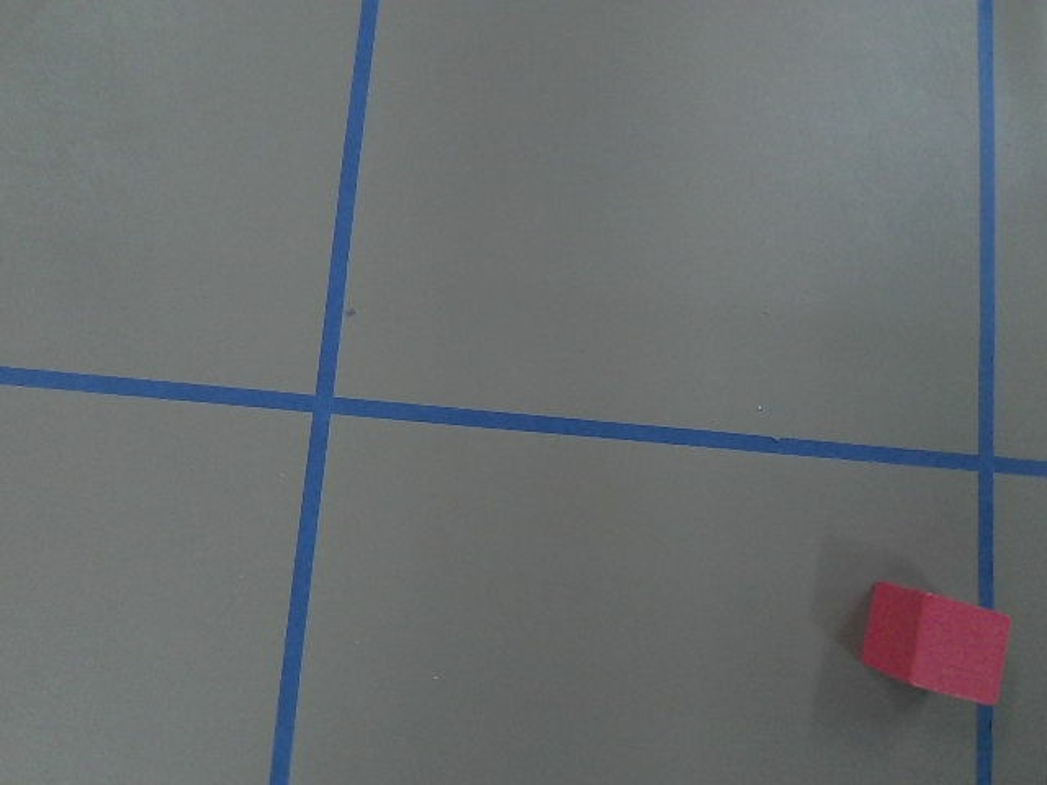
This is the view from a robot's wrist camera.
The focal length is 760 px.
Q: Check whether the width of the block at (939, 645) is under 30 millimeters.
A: no
